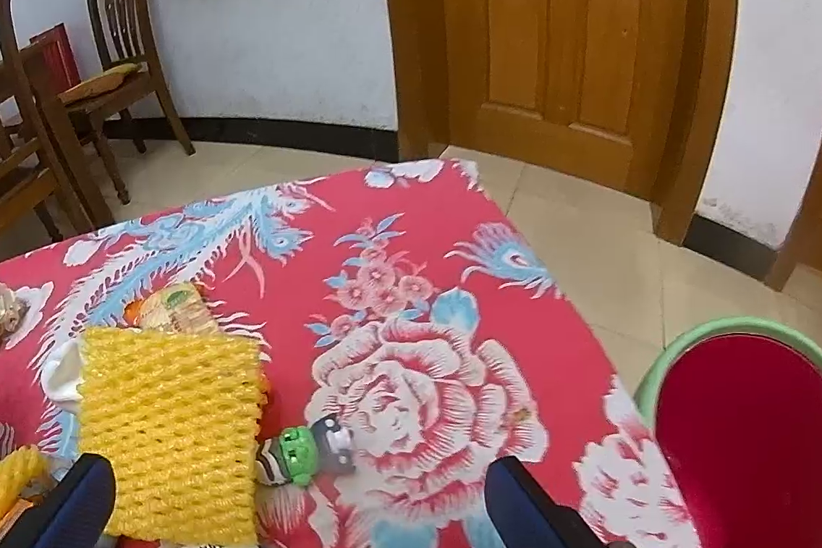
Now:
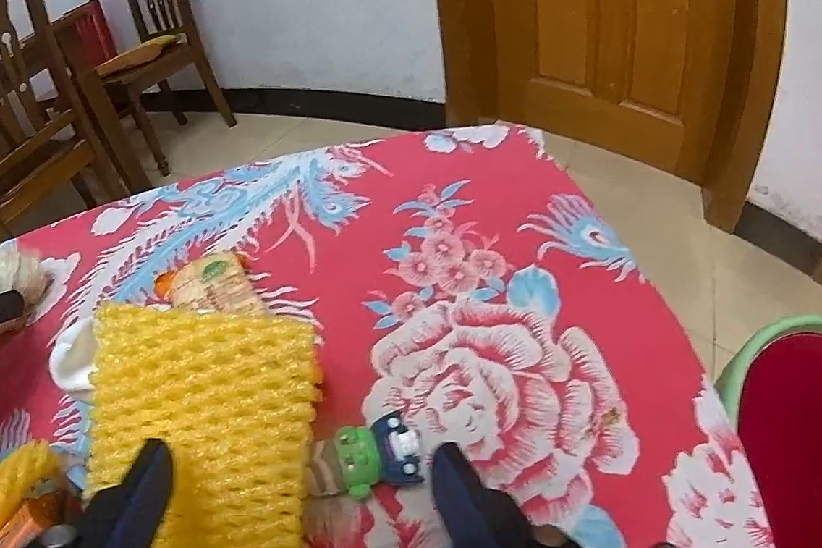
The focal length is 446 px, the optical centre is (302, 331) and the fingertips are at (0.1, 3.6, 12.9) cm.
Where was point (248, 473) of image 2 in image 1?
[209, 460]
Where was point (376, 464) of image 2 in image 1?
[315, 456]
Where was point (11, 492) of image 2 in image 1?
[10, 488]
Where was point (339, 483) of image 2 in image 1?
[285, 473]
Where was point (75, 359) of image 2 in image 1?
[64, 374]
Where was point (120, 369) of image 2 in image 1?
[103, 381]
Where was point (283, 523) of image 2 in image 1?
[238, 499]
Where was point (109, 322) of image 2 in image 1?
[94, 342]
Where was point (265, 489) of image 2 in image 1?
[223, 472]
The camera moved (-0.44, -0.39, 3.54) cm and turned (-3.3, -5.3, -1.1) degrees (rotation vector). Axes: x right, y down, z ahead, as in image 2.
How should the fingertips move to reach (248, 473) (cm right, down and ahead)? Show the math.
Match in image 1: (209, 460)
Lens distortion: small
Without the rotation = (209, 460) rotated by (3.3, 5.3, 1.1) degrees = (250, 430)
Parallax in y = 430 − 473 = -43 px
Pixels from centre = 430 − 331 = 99 px
Depth = (focal length × move down − pixels from centre × move ahead) / parallax = (446 × (-0.39) − 99 × 3.54) / (-43) = (-173.94 − 350.46) / (-43) = -524.4 / (-43) = 12.2 cm
Right of the camera = (x − centre x) × depth / focal length = (248 − 302) × 12.2 / 446 = -1.5 cm
Down from the camera = (y − centre y) × depth / focal length = (473 − 331) × 12.2 / 446 = 3.9 cm
From the fingertips = (right, down, depth) − fingertips = (-1.5, 3.9, 12.2) − (0.1, 3.6, 12.9) = (-1.6, 0.3, -0.7) cm
Would the fingertips close on that exact spot? yes
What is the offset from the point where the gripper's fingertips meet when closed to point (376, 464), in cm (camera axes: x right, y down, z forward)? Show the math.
Match in image 1: (315, 456)
Lens distortion: small
Without the rotation = (315, 456) rotated by (3.3, 5.3, 1.1) degrees = (354, 430)
Parallax in y = 430 − 464 = -34 px
Pixels from centre = 430 − 331 = 99 px
Depth = (focal length × move down − pixels from centre × move ahead) / parallax = (446 × (-0.39) − 99 × 3.54) / (-34) = (-173.94 − 350.46) / (-34) = -524.4 / (-34) = 15.4 cm
Right of the camera ≈ 2.7 cm
Down from the camera ≈ 4.8 cm
From the fingertips = (right, down, depth) − fingertips = (2.7, 4.8, 15.4) − (0.1, 3.6, 12.9) = (2.6, 1.2, 2.5) cm
Would the fingertips close on that exact spot? no
